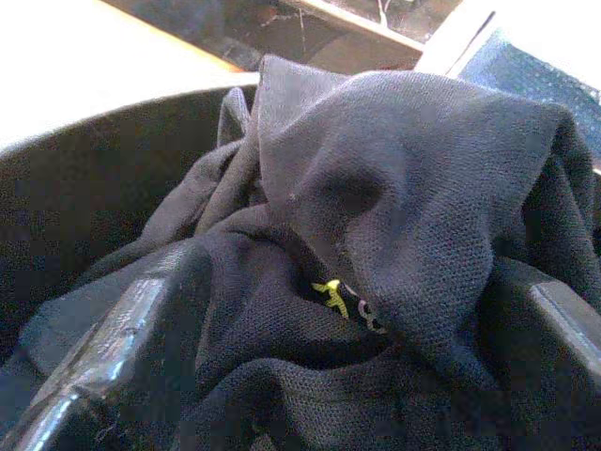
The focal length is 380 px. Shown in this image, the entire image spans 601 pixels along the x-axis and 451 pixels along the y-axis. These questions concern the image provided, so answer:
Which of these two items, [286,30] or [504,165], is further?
[286,30]

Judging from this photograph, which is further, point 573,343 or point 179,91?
point 179,91

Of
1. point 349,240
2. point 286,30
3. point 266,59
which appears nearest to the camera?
point 349,240

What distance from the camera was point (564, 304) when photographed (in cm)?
6.9

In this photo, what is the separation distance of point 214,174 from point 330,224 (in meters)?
0.08

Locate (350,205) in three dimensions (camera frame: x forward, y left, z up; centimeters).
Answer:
(8.7, -1.1, 0.5)

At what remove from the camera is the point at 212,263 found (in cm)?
11.5

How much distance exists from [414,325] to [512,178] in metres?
0.04

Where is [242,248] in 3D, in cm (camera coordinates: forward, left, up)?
(11.9, 1.9, -0.7)

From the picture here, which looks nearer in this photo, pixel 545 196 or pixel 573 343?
pixel 573 343

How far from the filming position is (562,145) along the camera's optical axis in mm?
94

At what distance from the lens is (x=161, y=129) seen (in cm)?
16.0

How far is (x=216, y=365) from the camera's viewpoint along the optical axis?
0.10 meters

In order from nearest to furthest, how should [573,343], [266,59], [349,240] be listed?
[573,343] < [349,240] < [266,59]

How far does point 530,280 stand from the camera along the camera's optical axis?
0.249 ft

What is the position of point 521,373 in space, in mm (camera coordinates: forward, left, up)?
(76, -44, -29)

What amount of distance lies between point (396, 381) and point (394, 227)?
0.03m

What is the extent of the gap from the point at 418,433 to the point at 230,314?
0.06 meters

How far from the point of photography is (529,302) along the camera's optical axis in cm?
7.2

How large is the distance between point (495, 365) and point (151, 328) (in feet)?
0.24

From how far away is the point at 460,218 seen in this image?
0.250ft

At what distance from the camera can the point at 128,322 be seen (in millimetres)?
65

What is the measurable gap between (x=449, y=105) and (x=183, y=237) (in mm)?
112
